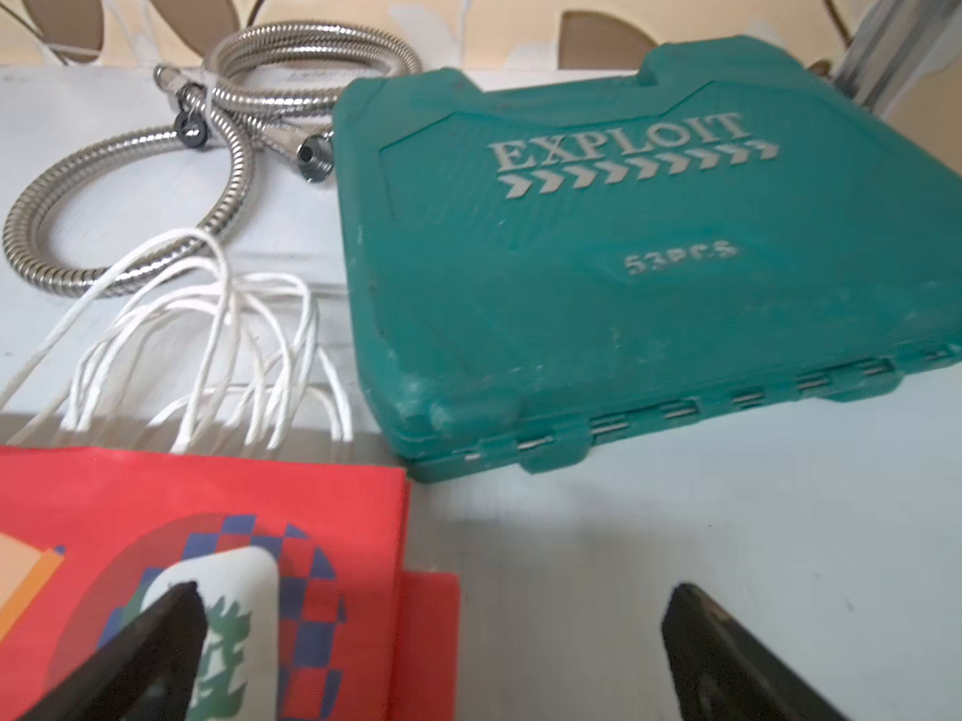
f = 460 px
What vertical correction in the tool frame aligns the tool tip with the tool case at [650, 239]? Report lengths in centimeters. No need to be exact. up by 5 centimeters
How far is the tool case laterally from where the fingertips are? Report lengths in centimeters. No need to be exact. right by 8 centimeters
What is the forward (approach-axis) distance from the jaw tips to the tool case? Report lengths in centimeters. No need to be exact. 10 centimeters
